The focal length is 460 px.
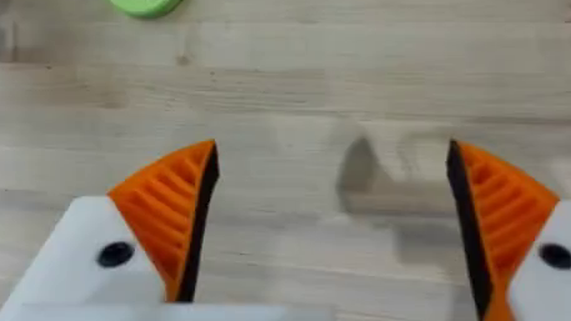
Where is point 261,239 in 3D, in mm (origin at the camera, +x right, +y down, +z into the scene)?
(-22, 77, 461)

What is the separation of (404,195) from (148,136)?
26.8 centimetres

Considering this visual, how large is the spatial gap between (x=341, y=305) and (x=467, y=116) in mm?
214

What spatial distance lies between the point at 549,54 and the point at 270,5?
0.875 ft

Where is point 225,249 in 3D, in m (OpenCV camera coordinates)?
(-0.059, 0.088, 0.471)

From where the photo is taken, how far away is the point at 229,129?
1.531 feet

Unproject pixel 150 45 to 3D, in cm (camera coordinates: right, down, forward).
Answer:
(-14.0, -12.1, 48.7)

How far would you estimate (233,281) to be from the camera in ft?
1.542

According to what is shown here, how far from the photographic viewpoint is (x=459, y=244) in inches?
16.16

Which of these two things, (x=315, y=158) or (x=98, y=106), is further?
(x=98, y=106)

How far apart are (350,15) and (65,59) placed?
1.025ft

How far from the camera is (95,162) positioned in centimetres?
50.7

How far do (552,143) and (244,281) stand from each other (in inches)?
12.54

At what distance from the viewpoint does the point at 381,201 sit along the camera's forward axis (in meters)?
0.428

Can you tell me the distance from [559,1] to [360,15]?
17.9 centimetres

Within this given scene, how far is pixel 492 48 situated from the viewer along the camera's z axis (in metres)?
0.396

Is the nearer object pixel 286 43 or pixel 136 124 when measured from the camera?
pixel 286 43

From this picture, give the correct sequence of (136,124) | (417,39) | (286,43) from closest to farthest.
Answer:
(417,39)
(286,43)
(136,124)

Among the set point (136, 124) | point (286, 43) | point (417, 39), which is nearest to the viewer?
point (417, 39)

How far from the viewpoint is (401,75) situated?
0.419 m

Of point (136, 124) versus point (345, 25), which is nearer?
point (345, 25)

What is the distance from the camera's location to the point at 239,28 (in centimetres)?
46.1

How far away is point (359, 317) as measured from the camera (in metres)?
0.437
